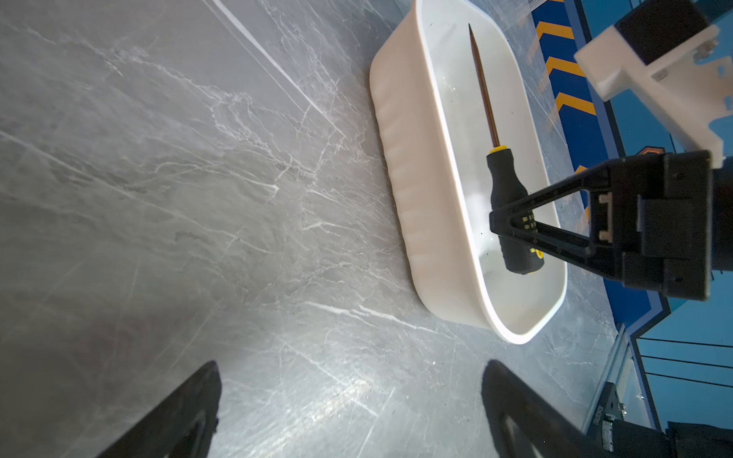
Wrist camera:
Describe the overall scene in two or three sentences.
A black robotic gripper is reaching into a white container that holds a screwdriver with a black and yellow handle. The container sits on a grey marble-patterned surface. Blue areas with yellow-orange chevron markings are visible on the right, and two dark, blurry fingers show at the bottom edge.

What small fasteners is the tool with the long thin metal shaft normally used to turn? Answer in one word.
Screws

Find the depth of the screwdriver @ 504,182. Use centimeters. Round it.
22

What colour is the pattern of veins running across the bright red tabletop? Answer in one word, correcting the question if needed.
White (the tabletop is grey, not red)

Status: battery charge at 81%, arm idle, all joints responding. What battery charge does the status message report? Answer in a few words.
81%

